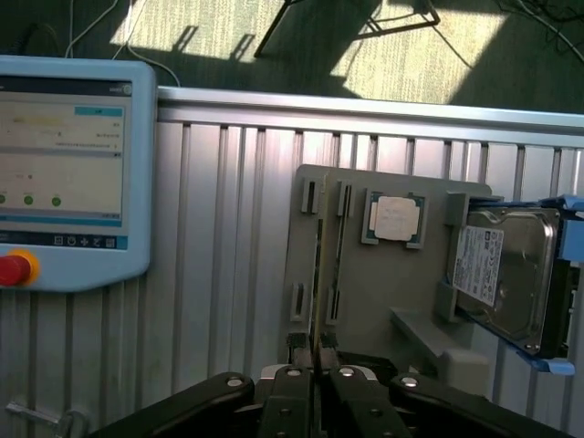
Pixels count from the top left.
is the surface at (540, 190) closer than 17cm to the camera no
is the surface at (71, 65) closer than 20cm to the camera no
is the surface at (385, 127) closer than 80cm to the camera yes
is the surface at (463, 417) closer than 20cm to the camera yes
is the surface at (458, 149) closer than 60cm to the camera yes
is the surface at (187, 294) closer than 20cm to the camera no
